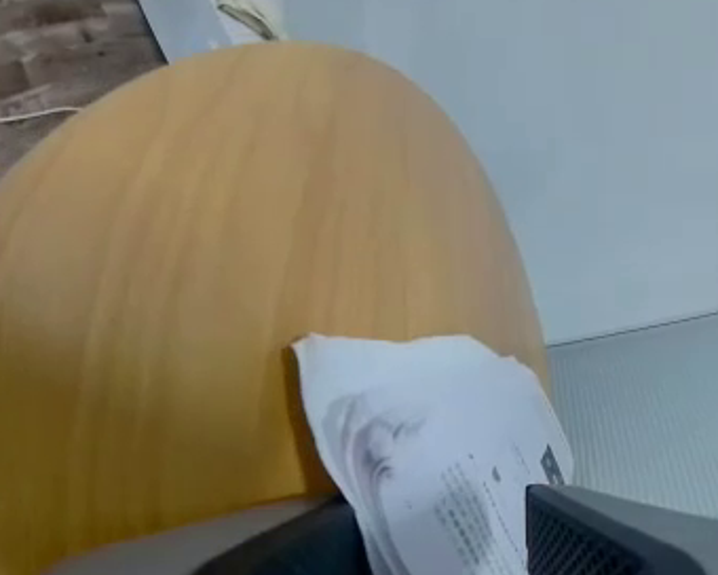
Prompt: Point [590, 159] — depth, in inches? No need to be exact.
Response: 39 inches

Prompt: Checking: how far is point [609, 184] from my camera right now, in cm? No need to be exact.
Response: 99 centimetres

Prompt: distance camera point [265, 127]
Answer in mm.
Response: 124 millimetres

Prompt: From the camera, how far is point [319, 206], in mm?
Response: 138 millimetres

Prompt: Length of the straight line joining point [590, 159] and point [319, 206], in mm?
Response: 1306 millimetres

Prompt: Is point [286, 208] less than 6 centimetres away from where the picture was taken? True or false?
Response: False

